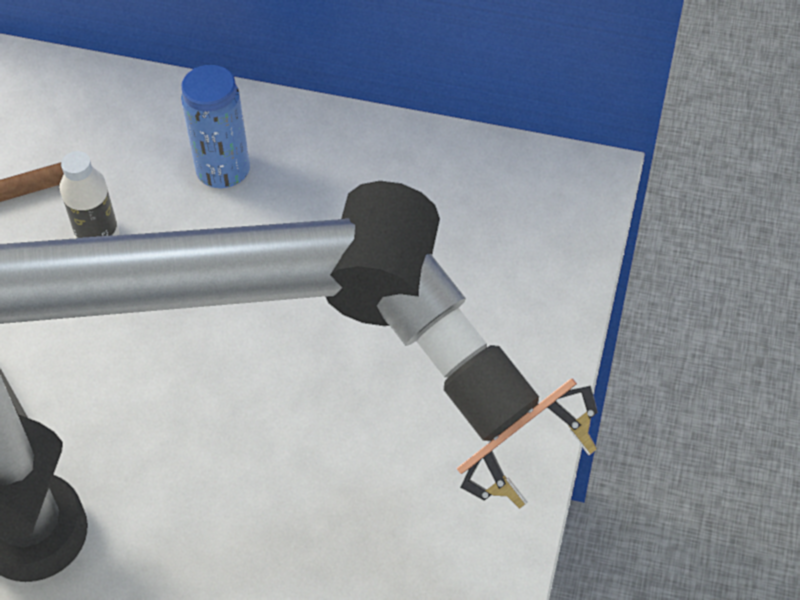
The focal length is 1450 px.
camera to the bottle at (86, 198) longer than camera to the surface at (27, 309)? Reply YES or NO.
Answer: YES
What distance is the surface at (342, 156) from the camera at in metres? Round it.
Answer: 1.7 m
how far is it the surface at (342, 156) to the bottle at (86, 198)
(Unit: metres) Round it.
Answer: 0.3 m
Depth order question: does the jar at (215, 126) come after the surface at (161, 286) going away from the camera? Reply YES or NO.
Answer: YES
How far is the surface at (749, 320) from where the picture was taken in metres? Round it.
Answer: 2.6 m
